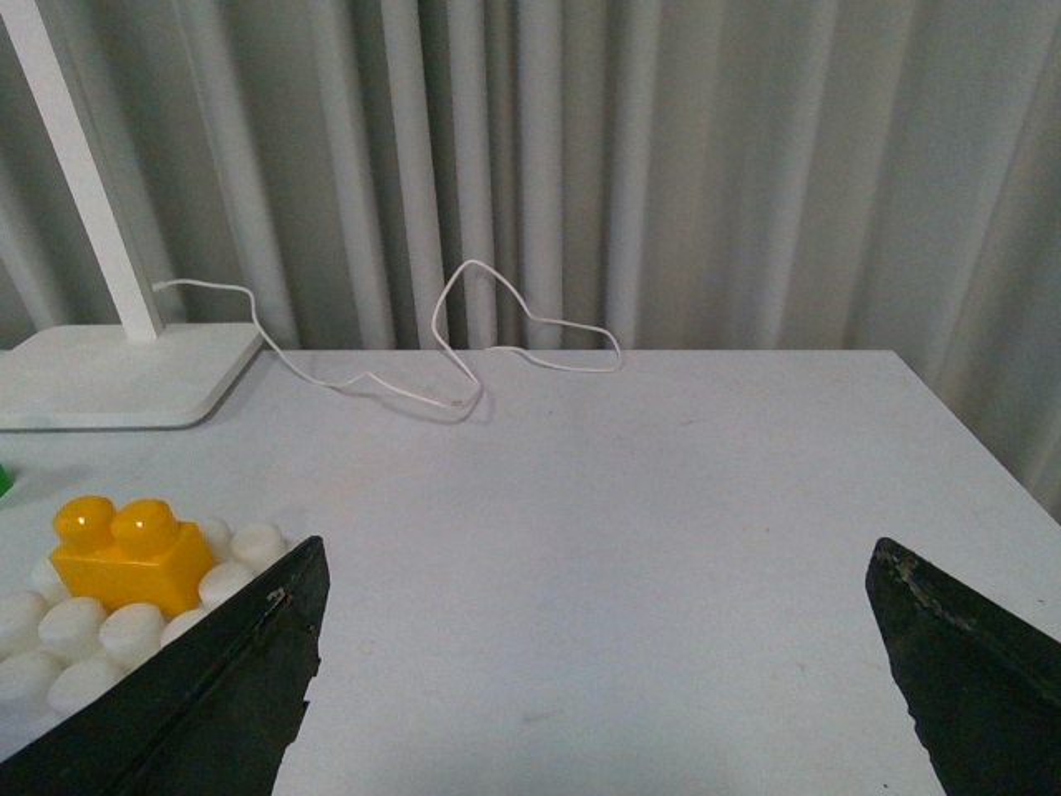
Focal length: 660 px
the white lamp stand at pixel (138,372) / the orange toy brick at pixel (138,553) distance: 29.4 cm
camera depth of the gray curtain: 55.4 cm
